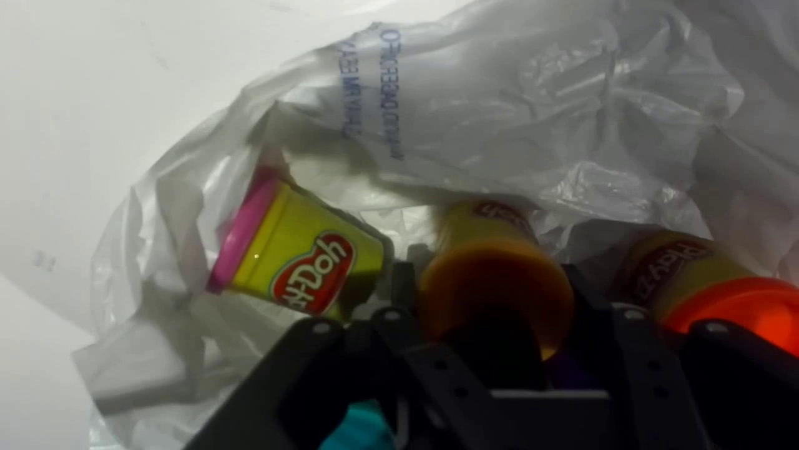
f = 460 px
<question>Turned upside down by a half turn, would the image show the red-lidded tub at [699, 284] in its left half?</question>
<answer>yes</answer>
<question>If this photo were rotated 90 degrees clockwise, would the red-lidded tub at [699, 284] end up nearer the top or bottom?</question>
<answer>bottom</answer>
